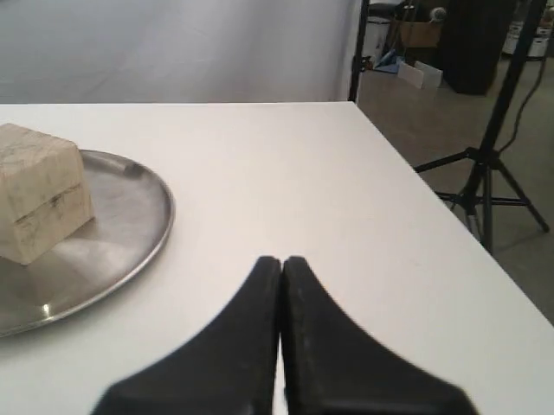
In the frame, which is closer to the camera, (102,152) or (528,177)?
(102,152)

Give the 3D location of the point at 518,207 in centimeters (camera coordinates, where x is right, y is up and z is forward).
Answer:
(97.8, -7.1, 173.9)

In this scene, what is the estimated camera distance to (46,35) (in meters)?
0.994

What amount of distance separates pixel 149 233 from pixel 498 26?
10.741ft

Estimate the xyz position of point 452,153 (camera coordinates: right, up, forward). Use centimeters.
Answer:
(91.9, 19.3, 224.6)

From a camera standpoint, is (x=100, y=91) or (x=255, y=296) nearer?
(x=255, y=296)

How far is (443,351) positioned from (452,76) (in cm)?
333.1

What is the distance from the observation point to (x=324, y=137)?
0.602 meters

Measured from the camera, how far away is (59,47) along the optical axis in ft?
3.331

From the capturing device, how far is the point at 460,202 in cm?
139.1

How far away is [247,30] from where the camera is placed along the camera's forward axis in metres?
1.094

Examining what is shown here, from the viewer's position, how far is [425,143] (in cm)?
231.8

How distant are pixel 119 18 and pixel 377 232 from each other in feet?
2.854

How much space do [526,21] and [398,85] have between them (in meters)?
1.963

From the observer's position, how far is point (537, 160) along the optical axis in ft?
7.222

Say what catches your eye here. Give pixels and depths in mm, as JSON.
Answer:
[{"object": "black tripod stand", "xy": [485, 165], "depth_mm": 1280}, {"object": "plate", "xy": [142, 233], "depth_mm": 393}]

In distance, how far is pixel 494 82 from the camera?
333.3 centimetres

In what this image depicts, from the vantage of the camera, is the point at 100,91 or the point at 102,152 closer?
the point at 102,152
